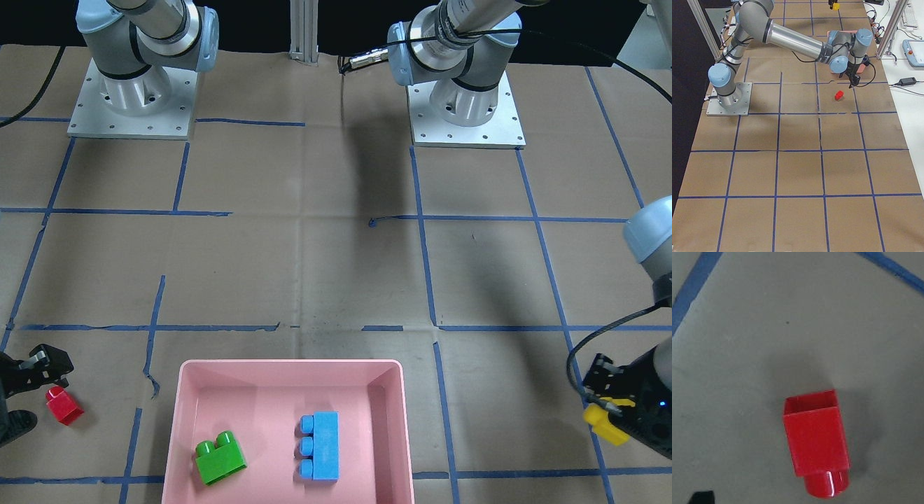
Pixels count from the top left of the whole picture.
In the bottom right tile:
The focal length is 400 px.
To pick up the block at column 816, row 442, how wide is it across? 30 mm.
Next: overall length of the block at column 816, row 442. 61 mm.
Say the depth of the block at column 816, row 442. 217 mm.
